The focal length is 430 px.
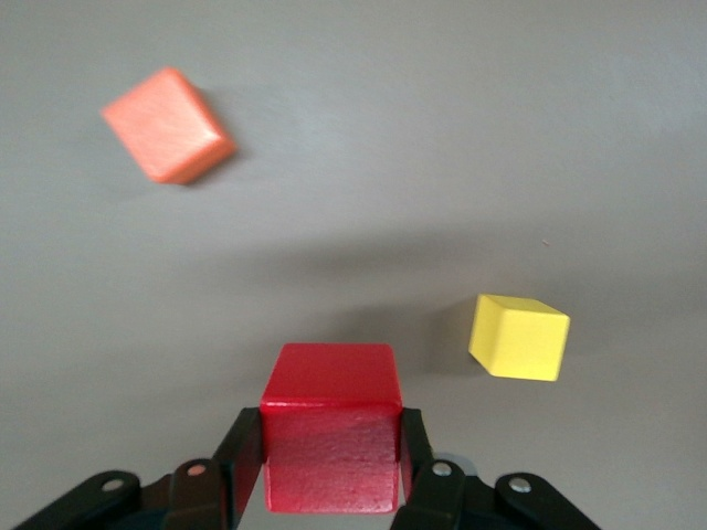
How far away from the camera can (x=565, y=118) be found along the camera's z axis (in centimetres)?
31.1

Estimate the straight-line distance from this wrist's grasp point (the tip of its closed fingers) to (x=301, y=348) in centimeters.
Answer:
4.1

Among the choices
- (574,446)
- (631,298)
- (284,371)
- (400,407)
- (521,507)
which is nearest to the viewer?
(521,507)

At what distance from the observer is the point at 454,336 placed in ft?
1.111

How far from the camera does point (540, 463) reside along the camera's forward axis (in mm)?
371

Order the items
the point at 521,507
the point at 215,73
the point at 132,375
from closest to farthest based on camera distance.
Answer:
the point at 521,507
the point at 215,73
the point at 132,375

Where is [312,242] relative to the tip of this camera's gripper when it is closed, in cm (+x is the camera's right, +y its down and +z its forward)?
(-2.2, -8.2, 14.8)

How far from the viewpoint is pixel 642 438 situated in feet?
1.235

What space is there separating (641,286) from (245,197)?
1.046 feet

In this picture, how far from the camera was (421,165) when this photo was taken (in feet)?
1.011

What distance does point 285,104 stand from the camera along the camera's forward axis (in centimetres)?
29.1

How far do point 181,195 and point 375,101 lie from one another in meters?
0.150

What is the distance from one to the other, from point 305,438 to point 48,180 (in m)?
0.264

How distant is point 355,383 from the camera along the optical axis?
161 millimetres

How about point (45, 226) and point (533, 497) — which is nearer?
point (533, 497)

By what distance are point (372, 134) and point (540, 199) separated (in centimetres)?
13.6

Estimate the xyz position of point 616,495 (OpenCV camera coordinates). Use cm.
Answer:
(23.7, 20.5, 38.6)

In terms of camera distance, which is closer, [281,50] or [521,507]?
[521,507]

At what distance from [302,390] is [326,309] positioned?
0.170 metres

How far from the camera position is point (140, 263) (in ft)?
0.999

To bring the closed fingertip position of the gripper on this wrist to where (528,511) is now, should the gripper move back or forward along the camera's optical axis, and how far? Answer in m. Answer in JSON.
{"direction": "back", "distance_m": 0.068}

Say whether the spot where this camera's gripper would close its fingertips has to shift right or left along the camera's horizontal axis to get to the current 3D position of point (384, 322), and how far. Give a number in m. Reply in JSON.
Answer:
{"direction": "right", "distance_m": 0.032}

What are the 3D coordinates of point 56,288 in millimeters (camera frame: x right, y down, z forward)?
(-214, 14, 303)

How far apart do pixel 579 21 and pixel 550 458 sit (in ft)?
1.140

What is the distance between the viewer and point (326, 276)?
0.319 meters

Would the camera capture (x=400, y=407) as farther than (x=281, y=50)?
No

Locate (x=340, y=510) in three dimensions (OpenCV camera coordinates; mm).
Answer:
(-6, 90, 158)
